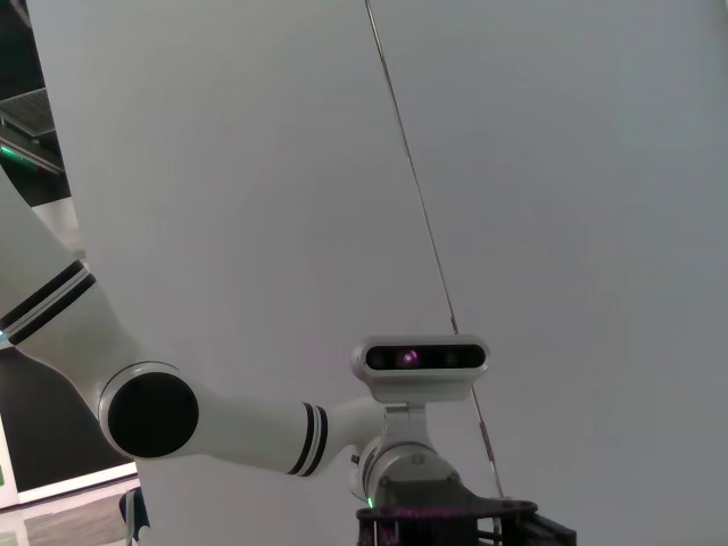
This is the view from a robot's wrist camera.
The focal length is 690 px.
Operator: What's the distance to the surface at (615, 461) from the camera position? A rough figure will do.
Robot: 80 cm
Operator: What's the distance to the surface at (245, 85) from the camera position? A rough figure will do.
Robot: 86 cm
Operator: What's the distance to the surface at (519, 176) from the camera position? A rough figure will do.
Robot: 82 cm
Operator: What's the distance to the surface at (199, 466) from the camera position? A rough figure will do.
Robot: 82 cm
